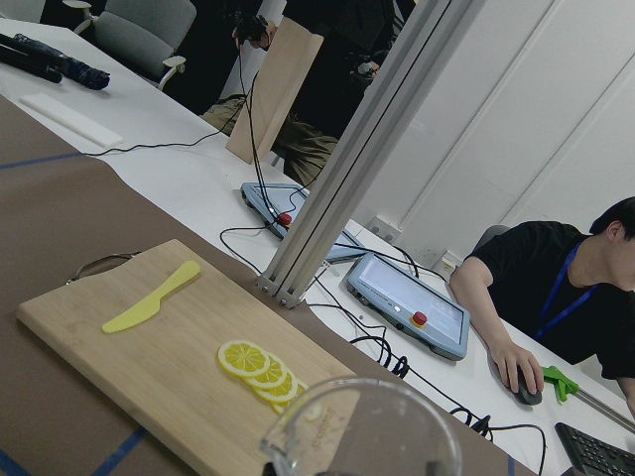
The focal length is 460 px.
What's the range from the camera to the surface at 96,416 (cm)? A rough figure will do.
In camera coordinates, the surface at 96,416 has a depth of 41cm.
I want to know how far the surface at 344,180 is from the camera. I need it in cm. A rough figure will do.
The surface at 344,180 sits 58cm from the camera.
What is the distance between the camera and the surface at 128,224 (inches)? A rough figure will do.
Measured from the camera, the surface at 128,224 is 26in away.
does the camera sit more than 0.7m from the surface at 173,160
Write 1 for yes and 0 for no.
1
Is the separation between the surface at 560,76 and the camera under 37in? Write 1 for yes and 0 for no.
0
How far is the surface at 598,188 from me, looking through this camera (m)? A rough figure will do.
Looking through the camera, the surface at 598,188 is about 2.21m away.
